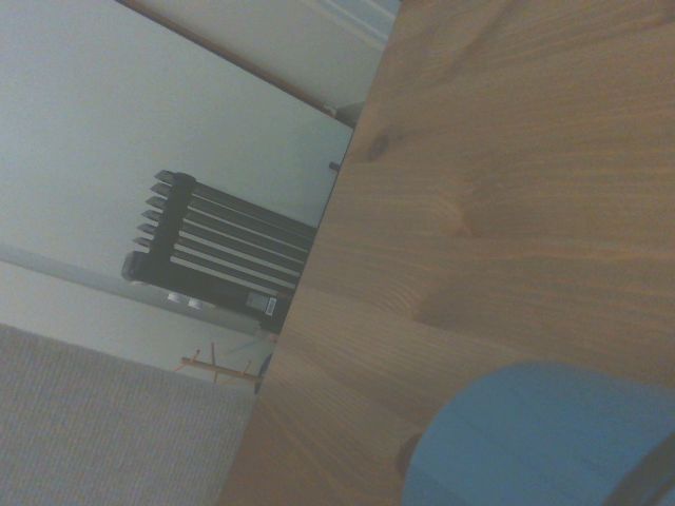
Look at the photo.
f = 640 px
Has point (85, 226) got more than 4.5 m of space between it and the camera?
Nope.

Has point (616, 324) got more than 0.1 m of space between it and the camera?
Yep.

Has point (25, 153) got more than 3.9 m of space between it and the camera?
Nope.

